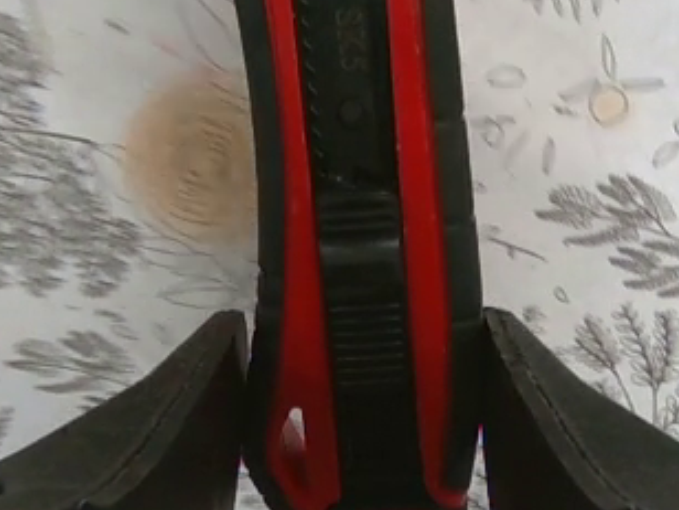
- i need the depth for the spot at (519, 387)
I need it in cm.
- 11.1 cm
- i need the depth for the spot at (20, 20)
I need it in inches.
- 8.1 in
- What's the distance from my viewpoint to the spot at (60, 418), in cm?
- 23.5 cm
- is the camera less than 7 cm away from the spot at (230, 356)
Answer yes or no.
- no
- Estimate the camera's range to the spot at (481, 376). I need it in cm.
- 13.7 cm
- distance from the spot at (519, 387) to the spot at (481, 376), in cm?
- 2.6 cm
